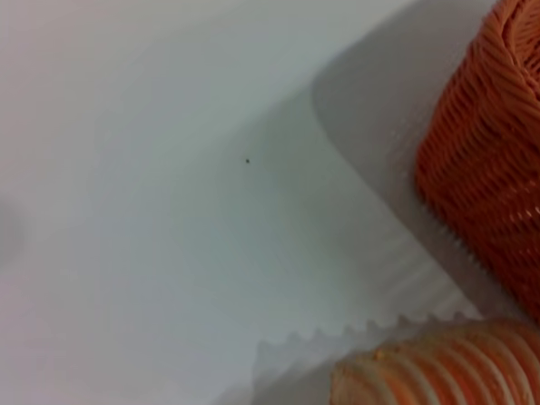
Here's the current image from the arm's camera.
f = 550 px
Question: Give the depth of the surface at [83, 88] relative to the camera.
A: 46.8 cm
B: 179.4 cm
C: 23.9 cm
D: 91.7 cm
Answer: C

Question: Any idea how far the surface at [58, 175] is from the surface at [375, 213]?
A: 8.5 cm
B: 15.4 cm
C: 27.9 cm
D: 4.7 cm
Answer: B

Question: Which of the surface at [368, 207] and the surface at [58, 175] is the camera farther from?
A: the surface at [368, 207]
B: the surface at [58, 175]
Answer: A

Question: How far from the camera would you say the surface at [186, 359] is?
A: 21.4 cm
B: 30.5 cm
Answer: A

